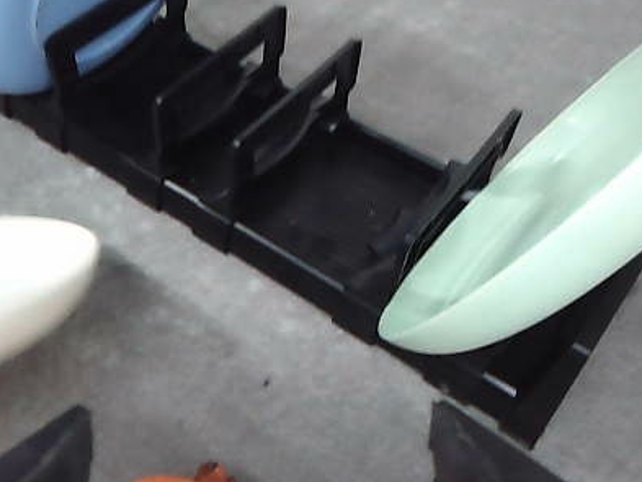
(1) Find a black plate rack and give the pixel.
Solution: [263, 188]
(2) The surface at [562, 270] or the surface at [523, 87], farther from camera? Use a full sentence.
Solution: Of the surface at [562, 270] and the surface at [523, 87], the camera is farther from the surface at [523, 87].
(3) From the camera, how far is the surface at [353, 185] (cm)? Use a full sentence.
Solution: The camera sees the surface at [353, 185] at a depth of 42.1 cm.
